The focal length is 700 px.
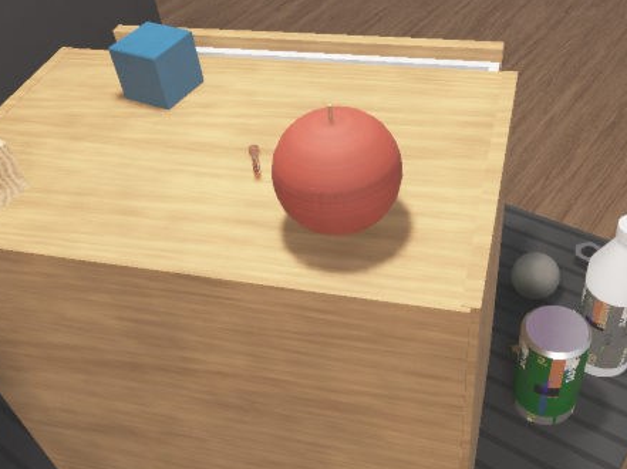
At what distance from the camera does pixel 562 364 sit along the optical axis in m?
0.638

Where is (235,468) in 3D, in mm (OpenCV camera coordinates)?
(-66, 199, 591)

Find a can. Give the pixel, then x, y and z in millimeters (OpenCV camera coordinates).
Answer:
[550,364], at (222, 122, 642)

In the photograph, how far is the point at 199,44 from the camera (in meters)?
0.683

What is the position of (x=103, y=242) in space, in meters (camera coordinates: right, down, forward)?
(-0.134, 0.005, 0.451)

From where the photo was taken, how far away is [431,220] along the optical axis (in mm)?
430

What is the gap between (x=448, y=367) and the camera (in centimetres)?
41.2

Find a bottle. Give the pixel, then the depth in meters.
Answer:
[619,296], 0.662 meters

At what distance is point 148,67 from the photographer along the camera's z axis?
535 mm

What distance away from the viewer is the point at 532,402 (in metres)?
0.693

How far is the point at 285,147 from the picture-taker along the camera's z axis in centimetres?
39.7

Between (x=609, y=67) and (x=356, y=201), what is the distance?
2345 millimetres

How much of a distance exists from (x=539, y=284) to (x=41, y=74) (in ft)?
1.859

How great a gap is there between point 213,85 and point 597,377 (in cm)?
51.1

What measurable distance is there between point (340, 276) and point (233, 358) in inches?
4.47

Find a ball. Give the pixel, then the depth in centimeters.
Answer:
(535, 276), 80.3 centimeters

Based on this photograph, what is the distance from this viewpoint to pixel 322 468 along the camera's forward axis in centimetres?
54.7
